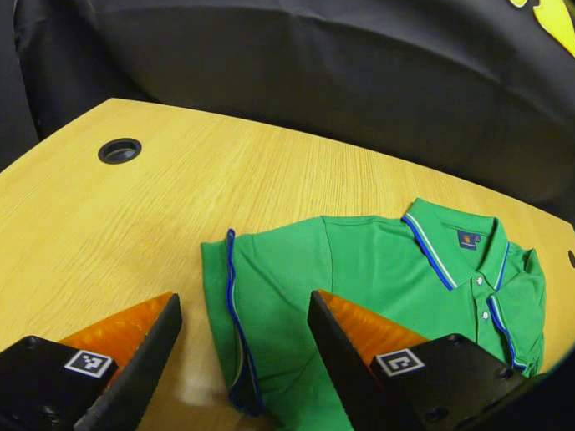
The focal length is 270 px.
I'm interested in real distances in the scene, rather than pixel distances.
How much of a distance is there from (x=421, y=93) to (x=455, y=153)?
0.401ft

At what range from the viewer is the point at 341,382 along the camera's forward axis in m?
0.095

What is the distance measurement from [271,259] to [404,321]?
0.393 feet

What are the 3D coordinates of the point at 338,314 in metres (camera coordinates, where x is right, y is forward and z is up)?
(0.027, 0.127, -0.057)

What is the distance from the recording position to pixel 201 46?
0.270 m

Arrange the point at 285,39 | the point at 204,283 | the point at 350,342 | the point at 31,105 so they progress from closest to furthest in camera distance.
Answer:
the point at 350,342, the point at 204,283, the point at 285,39, the point at 31,105

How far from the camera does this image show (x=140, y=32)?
9.74 inches

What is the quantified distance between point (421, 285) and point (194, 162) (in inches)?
10.23

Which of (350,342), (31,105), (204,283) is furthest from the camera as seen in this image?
(31,105)

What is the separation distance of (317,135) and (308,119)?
32 mm

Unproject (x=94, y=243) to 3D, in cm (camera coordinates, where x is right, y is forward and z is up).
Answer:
(-14.7, 16.7, -2.9)

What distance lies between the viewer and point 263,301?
0.174 metres

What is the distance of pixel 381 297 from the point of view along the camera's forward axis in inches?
7.52

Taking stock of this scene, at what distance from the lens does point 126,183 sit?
8.64 inches

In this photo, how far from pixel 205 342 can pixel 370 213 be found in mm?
202

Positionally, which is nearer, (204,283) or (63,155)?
(204,283)

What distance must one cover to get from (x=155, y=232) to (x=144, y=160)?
110 mm

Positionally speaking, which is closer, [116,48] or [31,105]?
[116,48]

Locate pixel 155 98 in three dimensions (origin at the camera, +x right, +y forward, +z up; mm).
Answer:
(-204, 343, 206)

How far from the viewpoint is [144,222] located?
19.5cm

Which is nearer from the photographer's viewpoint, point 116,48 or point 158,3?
point 158,3

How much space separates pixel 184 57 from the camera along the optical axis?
11.16 inches

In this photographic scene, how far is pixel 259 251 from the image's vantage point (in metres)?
0.203
